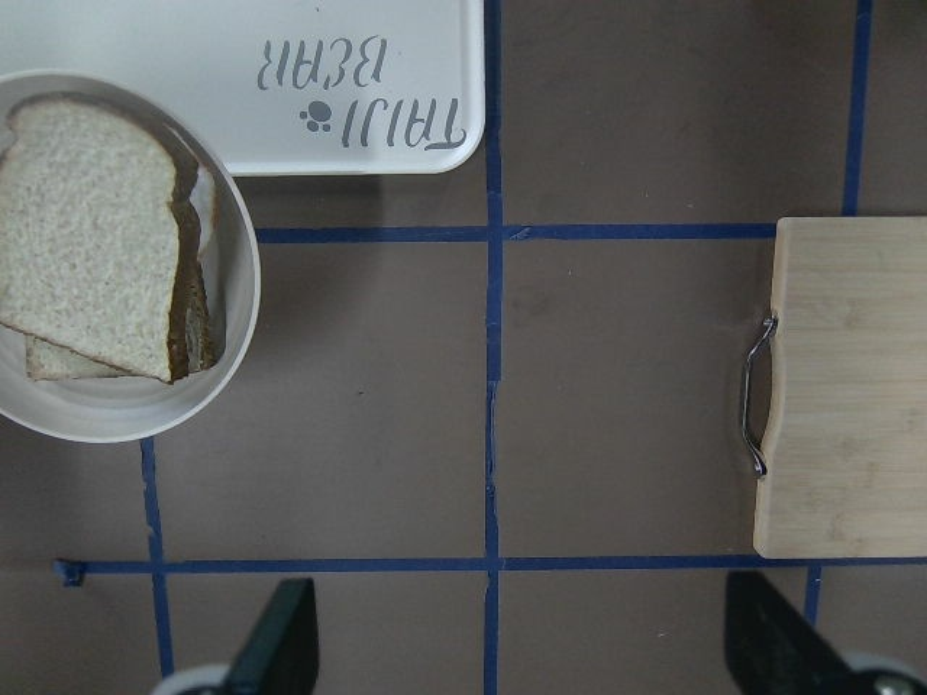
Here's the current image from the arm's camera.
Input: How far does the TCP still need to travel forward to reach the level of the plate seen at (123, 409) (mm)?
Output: 215 mm
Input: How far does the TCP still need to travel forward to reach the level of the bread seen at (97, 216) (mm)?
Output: 175 mm
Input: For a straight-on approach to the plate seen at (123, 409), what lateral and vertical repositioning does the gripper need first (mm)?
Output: 204 mm left; 4 mm up
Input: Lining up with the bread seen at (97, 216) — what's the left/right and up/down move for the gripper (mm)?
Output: 191 mm left; 106 mm up
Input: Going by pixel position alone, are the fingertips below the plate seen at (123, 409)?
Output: yes
